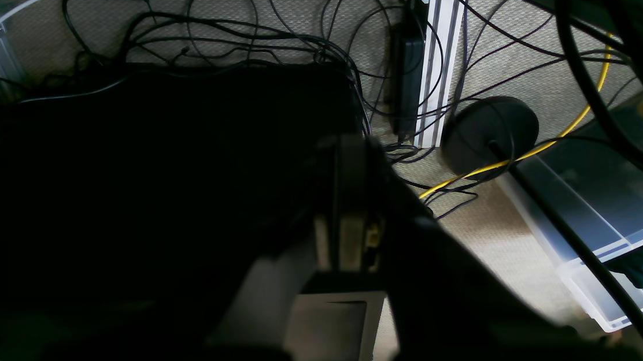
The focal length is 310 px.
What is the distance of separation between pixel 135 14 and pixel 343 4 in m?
0.288

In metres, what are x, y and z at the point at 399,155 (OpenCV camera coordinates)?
(0.146, -0.048, 0.579)

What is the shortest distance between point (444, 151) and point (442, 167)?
0.035 m

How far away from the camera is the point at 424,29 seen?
44.2cm

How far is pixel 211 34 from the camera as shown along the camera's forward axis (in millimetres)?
463

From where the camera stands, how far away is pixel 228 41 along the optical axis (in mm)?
467

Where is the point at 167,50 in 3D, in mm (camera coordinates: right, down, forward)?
(-226, -193, 479)

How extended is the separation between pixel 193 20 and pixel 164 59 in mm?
80

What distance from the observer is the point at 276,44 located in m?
0.467

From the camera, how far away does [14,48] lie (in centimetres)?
48.4

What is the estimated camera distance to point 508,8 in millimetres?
429

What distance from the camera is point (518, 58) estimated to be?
1.551 ft

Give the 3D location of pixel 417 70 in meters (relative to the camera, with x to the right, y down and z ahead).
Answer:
(0.149, -0.170, 0.472)

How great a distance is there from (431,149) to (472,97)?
0.114 m

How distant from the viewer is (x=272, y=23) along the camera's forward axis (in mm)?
451

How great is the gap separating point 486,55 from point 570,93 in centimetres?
17.7

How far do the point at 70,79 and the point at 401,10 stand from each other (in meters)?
0.513

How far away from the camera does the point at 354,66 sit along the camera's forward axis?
481 millimetres
